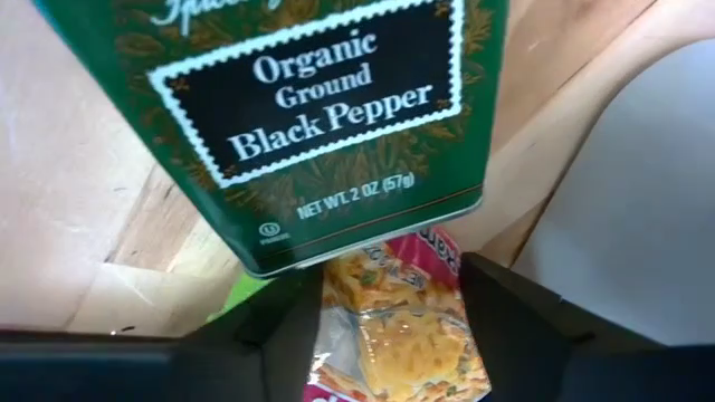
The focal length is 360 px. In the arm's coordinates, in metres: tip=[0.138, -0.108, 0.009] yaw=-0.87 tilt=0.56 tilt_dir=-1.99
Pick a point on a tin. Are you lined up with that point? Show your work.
Tin: at (306, 105)
Going straight down, the gripper lands at: (394, 267)
Offset right in the image ≈ -0.020 m
Offset up in the image ≈ 0.064 m
Image right, in the arm's axes = (cos(yaw), sin(yaw)) = (cos(-0.87), sin(-0.87)) = (0.645, -0.764)
Image up, in the arm's axes = (-sin(yaw), cos(yaw)) = (0.764, 0.645)
Move = offset right * image right + offset up * image up = -0.020 * (0.645, -0.764) + 0.064 * (0.764, 0.645) = (0.036, 0.057) m
New position = tip + move = (0.138, -0.108) + (0.036, 0.057) = (0.174, -0.051) m
Distance to move = sqrt(0.036^2 + 0.057^2) = 0.067 m
Lined up (within 0.02 m)? 0.067 >= 0.02, so no
